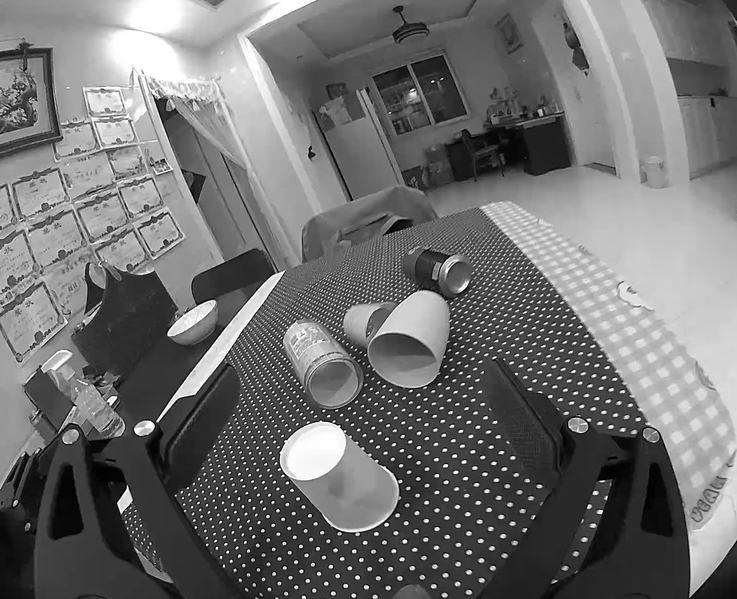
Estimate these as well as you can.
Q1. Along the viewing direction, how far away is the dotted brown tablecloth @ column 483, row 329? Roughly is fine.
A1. Approx. 36 cm.

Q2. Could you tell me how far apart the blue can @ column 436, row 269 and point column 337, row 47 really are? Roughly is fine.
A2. Approx. 454 cm.

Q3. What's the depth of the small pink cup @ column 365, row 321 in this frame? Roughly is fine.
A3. Approx. 38 cm.

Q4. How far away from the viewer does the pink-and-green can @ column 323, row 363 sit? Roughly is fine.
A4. Approx. 32 cm.

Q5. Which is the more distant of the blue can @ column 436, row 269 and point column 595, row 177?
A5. Point column 595, row 177.

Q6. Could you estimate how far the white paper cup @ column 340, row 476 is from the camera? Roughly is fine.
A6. Approx. 18 cm.

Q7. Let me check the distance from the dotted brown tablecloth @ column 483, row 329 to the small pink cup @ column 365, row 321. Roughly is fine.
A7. Approx. 15 cm.

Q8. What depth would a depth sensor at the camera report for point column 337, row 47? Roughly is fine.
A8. Approx. 324 cm.

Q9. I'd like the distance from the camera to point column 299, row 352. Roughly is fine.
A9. Approx. 35 cm.

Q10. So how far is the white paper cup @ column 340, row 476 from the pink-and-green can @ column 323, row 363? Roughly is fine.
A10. Approx. 15 cm.

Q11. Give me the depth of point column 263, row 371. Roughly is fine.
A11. Approx. 47 cm.

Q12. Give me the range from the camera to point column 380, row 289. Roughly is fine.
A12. Approx. 57 cm.

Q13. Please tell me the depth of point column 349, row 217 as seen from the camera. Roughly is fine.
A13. Approx. 108 cm.

